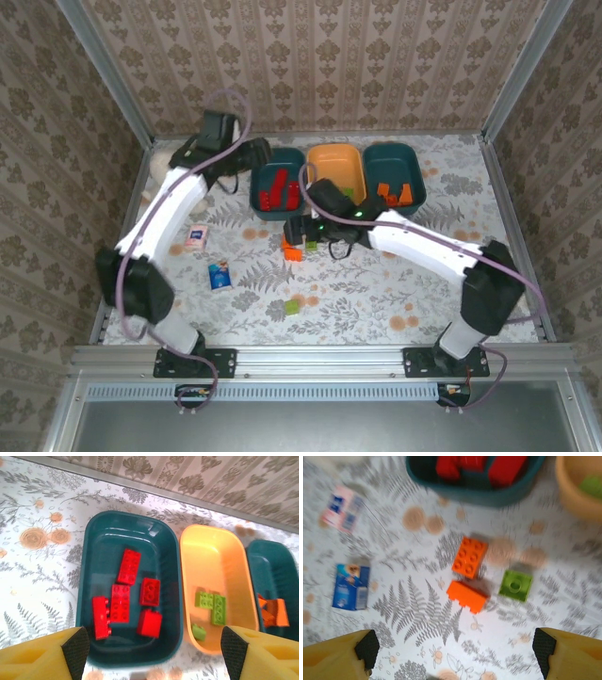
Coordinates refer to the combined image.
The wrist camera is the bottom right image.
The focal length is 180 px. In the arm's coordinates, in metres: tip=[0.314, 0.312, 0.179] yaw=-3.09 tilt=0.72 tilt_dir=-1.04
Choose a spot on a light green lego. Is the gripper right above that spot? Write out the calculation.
Light green lego: pixel (515, 585)
Going straight down, the gripper lands at: (500, 615)
Offset right in the picture ~ 0.023 m
Offset up in the picture ~ 0.036 m
Picture right, in the arm's axes = (cos(yaw), sin(yaw)) = (cos(-3.09), sin(-3.09)) = (-0.999, -0.052)
Picture up, in the arm's axes = (-sin(yaw), cos(yaw)) = (0.052, -0.999)
Move = offset right * picture right + offset up * picture up = 0.023 * (-0.999, -0.052) + 0.036 * (0.052, -0.999) = (-0.021, -0.037) m
Goal = tip + move = (0.314, 0.312) + (-0.021, -0.037) = (0.293, 0.275) m
Length of the move = sqrt((-0.021)**2 + (-0.037)**2) = 0.043 m
Lined up (within 0.02 m)? 0.043 >= 0.02, so no
